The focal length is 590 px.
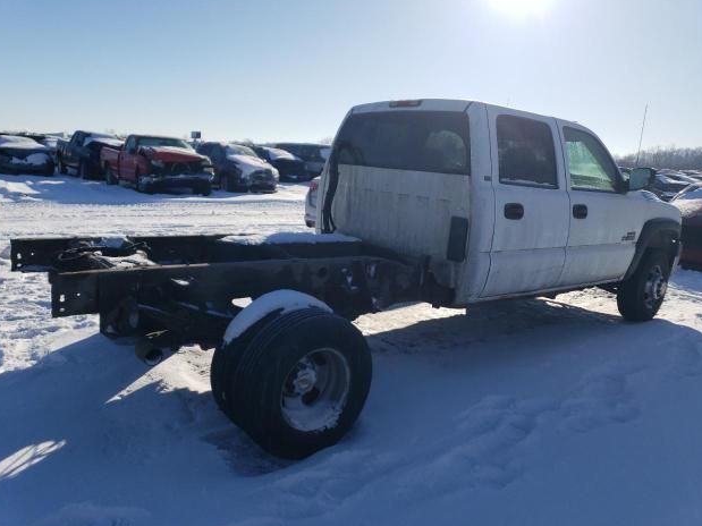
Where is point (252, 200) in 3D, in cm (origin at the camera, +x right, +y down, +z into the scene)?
(-289, -184, 1739)

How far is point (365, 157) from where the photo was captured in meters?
5.24

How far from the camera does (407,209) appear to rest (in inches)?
188

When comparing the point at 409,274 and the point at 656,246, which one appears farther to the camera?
the point at 656,246

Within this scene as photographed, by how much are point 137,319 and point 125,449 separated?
0.71m

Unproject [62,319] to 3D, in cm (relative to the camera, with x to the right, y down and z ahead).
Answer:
(-249, 48, 514)

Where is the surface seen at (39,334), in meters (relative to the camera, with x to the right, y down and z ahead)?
(-2.48, 0.57, 4.72)

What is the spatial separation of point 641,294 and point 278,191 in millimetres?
16682

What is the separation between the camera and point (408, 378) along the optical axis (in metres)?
4.42

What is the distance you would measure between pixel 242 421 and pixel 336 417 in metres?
0.57

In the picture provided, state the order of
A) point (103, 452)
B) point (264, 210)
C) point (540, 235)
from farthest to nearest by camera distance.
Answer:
1. point (264, 210)
2. point (540, 235)
3. point (103, 452)

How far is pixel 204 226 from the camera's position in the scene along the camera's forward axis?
11.2m

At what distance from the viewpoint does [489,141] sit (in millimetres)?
4389

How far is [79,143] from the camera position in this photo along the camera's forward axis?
807 inches

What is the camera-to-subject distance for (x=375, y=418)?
12.3 ft

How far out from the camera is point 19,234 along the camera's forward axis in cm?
930

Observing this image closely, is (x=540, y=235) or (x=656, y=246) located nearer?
(x=540, y=235)

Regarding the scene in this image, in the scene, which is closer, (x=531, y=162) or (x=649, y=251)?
(x=531, y=162)

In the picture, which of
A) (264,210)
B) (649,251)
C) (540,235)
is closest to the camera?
(540,235)

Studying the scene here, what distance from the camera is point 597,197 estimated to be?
211 inches

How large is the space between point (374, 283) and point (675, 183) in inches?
1060

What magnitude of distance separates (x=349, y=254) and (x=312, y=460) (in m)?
1.96

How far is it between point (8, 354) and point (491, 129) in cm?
388
